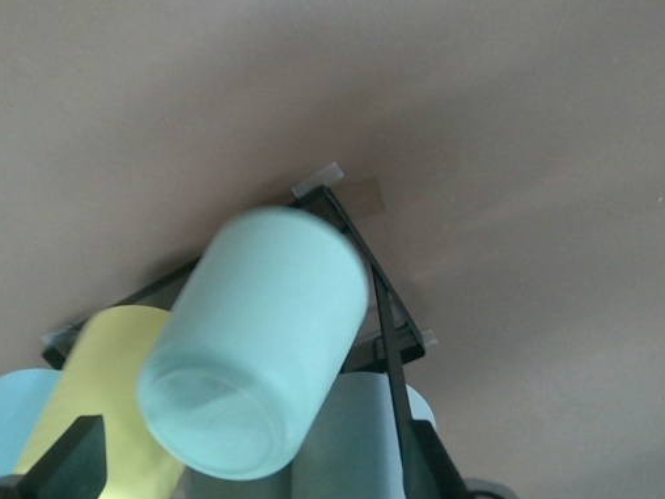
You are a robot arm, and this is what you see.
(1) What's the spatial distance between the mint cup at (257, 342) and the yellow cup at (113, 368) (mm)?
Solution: ~76 millimetres
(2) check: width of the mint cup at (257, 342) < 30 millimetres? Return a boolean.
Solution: false
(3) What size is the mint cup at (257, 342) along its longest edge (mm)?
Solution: Roughly 106 millimetres.
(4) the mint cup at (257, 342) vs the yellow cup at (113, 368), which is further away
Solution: The yellow cup is farther.
